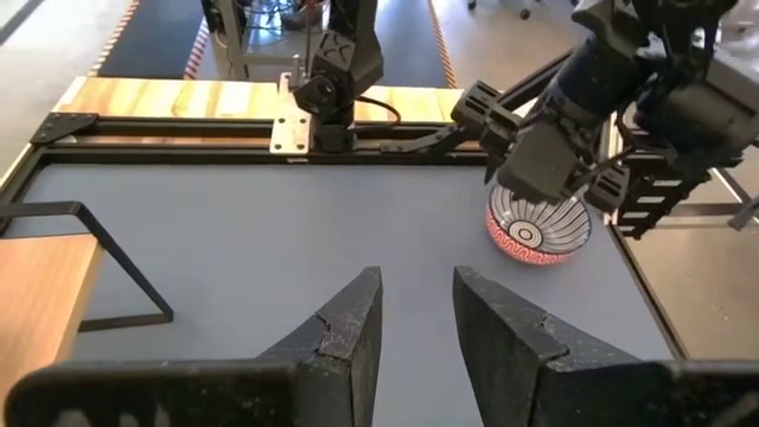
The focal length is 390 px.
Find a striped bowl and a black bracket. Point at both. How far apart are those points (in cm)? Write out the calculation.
Striped bowl: pixel (539, 231), depth: about 46.0 cm
Black bracket: pixel (62, 125), depth: about 51.2 cm
Difference in the image plane: about 63.5 cm
Depth difference = 51.2 - 46.0 = 5.2 cm
Straight-line distance = sqrt(difference in the image plane^2 + depth difference^2) = sqrt(63.5^2 + 5.2^2) = 63.7 cm
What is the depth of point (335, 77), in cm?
43.2
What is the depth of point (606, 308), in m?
0.425
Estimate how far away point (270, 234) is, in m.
0.441
